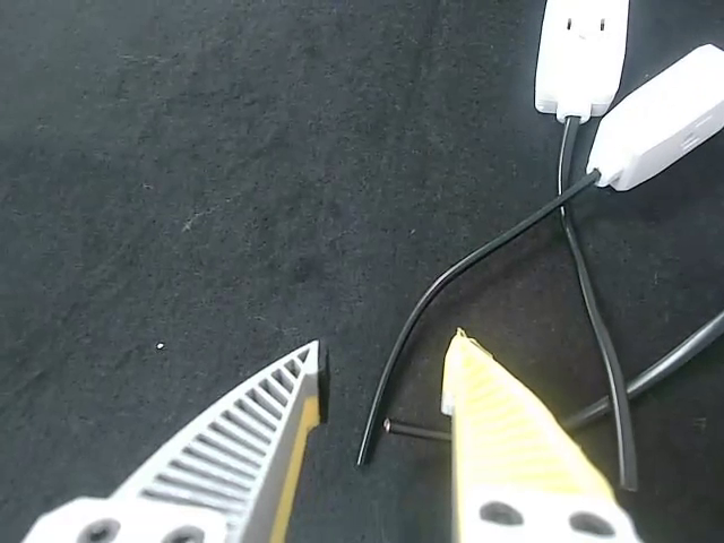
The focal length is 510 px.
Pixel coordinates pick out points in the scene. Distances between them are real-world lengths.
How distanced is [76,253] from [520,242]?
0.583 ft

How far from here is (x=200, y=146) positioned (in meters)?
0.227

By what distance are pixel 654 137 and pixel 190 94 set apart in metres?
0.191

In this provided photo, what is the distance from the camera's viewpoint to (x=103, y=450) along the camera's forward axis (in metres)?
0.180

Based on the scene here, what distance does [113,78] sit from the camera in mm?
253

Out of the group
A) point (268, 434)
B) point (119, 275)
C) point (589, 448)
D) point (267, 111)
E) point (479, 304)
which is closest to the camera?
point (268, 434)

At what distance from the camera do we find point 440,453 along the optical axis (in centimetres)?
16.2

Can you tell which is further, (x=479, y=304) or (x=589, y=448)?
(x=479, y=304)

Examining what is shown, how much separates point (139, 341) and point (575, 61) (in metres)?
0.195

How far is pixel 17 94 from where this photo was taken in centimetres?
25.9

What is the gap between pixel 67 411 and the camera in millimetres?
188

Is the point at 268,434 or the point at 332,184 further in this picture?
the point at 332,184

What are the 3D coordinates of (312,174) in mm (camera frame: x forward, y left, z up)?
(211, 15, 37)

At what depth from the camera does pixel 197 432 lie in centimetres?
9.4

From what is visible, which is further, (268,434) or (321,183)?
(321,183)

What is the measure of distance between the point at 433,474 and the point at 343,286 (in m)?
0.070

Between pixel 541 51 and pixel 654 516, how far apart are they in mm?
165

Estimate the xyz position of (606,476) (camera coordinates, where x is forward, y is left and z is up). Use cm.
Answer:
(15.2, -7.6, -6.3)

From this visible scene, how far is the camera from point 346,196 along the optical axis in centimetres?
20.5

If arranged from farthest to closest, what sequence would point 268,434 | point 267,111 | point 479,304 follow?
1. point 267,111
2. point 479,304
3. point 268,434

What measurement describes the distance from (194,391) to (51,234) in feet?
0.328

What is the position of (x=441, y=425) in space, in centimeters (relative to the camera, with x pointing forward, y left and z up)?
(16.5, -3.0, -5.2)

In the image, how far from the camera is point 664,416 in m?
0.156
